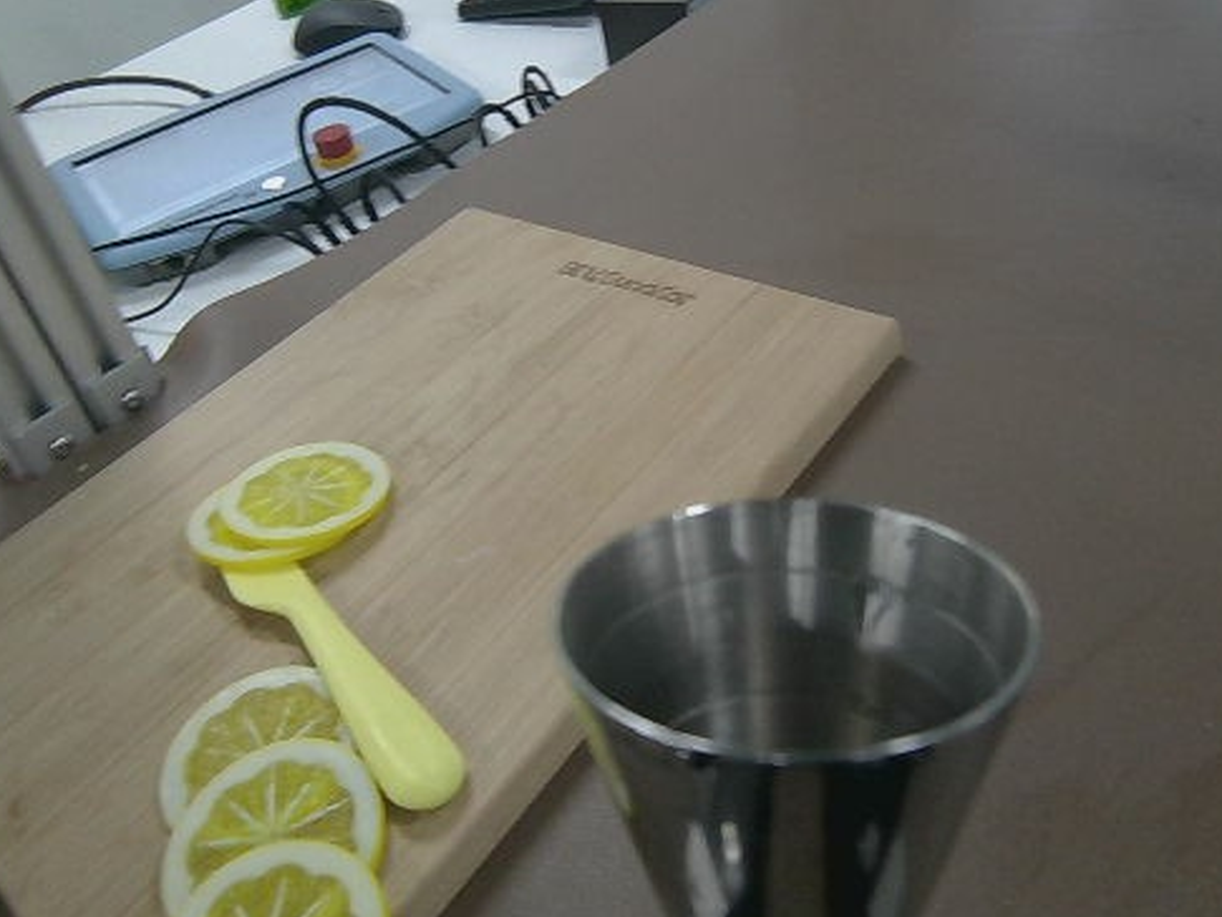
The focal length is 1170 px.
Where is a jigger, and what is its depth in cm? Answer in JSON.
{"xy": [797, 673], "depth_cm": 14.5}
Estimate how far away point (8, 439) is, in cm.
46.6
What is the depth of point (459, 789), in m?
0.318
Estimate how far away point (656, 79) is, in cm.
70.9
